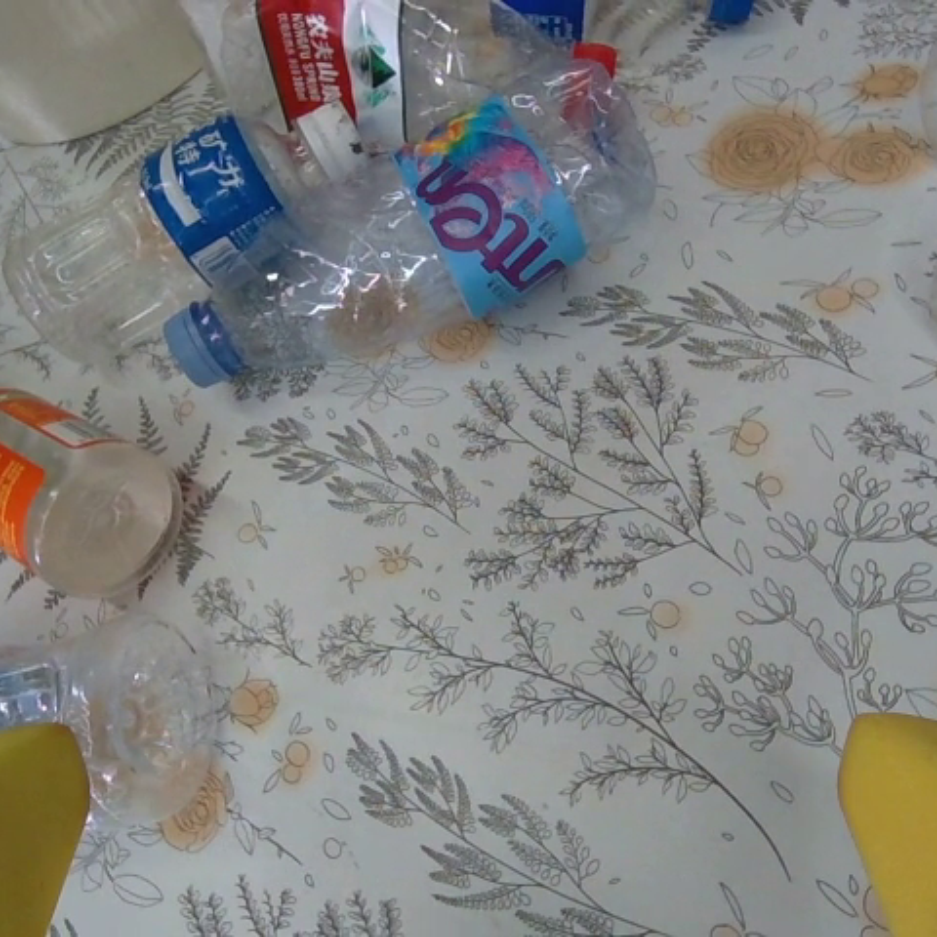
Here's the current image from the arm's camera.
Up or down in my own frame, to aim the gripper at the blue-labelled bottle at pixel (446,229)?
up
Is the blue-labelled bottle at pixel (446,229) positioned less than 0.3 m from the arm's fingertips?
yes
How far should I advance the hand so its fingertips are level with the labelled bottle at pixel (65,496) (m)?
0.157 m
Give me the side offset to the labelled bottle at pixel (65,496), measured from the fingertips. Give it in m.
left: 0.130 m
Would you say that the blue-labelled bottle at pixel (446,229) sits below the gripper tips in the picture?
no
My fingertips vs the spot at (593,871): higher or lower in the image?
higher
